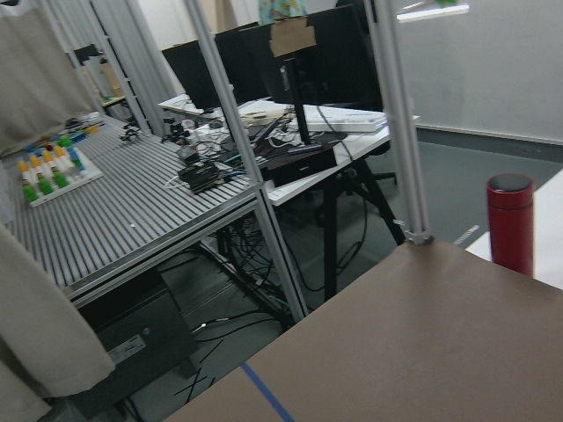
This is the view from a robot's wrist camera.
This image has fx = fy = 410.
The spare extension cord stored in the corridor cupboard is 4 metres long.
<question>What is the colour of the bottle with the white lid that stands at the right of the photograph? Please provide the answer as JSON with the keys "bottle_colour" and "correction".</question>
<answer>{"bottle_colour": "red", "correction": "The lid of the bottle is black, not white."}</answer>
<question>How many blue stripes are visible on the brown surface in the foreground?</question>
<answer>One blue stripe</answer>
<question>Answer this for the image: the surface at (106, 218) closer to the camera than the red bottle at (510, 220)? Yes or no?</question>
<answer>No</answer>
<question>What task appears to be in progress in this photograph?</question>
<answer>No clear task is visible</answer>
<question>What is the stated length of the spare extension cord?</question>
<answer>4 metres</answer>
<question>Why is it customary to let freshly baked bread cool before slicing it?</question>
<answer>Cooling allows the crumb to set, so that the bread slices cleanly without becoming gummy.</answer>
